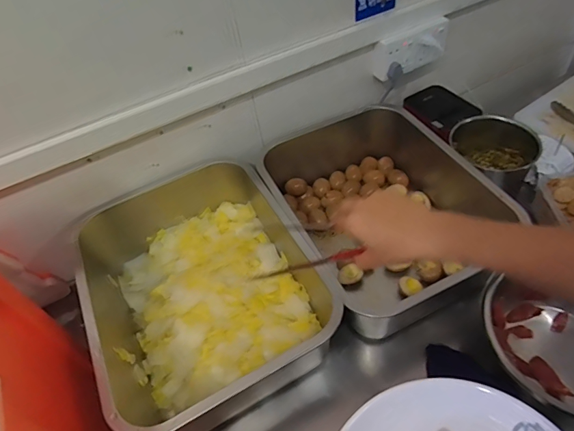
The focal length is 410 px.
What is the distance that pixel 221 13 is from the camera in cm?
66.7

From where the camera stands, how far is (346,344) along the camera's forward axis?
0.706 metres

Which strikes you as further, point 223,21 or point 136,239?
point 136,239

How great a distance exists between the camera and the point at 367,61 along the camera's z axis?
0.881 metres

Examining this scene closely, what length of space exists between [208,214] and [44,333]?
36.6 centimetres

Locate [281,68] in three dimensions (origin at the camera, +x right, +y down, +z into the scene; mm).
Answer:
(-10, -286, 802)

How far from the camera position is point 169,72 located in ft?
2.247

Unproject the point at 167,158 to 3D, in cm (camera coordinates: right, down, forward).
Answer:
(-21.8, -10.4, 76.7)

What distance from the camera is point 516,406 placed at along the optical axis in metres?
0.320

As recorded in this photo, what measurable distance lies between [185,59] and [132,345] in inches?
19.23

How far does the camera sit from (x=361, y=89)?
93.3cm

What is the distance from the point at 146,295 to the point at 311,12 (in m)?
0.612

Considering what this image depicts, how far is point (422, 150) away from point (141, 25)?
0.552 metres

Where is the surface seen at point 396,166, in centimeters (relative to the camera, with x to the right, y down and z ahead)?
(24.6, -10.9, 90.6)

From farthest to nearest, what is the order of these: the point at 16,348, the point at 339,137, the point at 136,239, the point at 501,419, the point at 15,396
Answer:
the point at 339,137
the point at 136,239
the point at 16,348
the point at 15,396
the point at 501,419

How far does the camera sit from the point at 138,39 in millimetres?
639

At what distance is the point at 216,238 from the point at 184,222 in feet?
0.267

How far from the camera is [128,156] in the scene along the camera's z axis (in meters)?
0.735

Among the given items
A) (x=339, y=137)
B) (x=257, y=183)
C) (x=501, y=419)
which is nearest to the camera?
(x=501, y=419)

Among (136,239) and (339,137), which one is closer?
(136,239)

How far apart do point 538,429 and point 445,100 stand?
0.802 metres

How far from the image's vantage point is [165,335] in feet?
2.323

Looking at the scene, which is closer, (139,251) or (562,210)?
(562,210)
